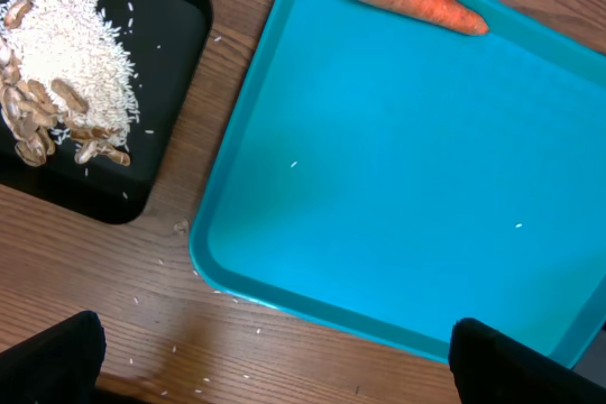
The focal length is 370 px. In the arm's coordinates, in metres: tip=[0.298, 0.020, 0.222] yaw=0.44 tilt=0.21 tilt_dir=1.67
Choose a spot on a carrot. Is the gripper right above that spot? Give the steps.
Carrot: at (468, 26)
Where the gripper would land: (258, 175)
Error right in the image ≈ 0.160 m
Error up in the image ≈ 0.120 m
Image right, in the arm's axes = (cos(yaw), sin(yaw)) = (cos(0.44), sin(0.44)) = (0.905, 0.426)
Image up, in the arm's axes = (-sin(yaw), cos(yaw)) = (-0.426, 0.905)
Move = error right × image right + error up × image up = 0.160 × (0.905, 0.426) + 0.120 × (-0.426, 0.905) = (0.094, 0.177) m
Target = tip + move = (0.298, 0.020) + (0.094, 0.177) = (0.392, 0.197) m
Length of the move = √(0.094² + 0.177²) = 0.200 m
Lined up (within 0.02 m)? 0.200 ≥ 0.02, so no
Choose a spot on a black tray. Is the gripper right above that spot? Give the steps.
Black tray: at (173, 21)
Where the gripper would land: (258, 175)
Error right in the image ≈ -0.065 m
Error up in the image ≈ 0.120 m
Image right, in the arm's axes = (cos(yaw), sin(yaw)) = (cos(0.44), sin(0.44)) = (0.905, 0.426)
Image up, in the arm's axes = (-sin(yaw), cos(yaw)) = (-0.426, 0.905)
Move = error right × image right + error up × image up = -0.065 × (0.905, 0.426) + 0.120 × (-0.426, 0.905) = (-0.110, 0.081) m
Target = tip + move = (0.298, 0.020) + (-0.110, 0.081) = (0.188, 0.101) m
Length of the move = √((-0.110)² + 0.081²) = 0.137 m
Lined up (within 0.02 m)? 0.137 ≥ 0.02, so no
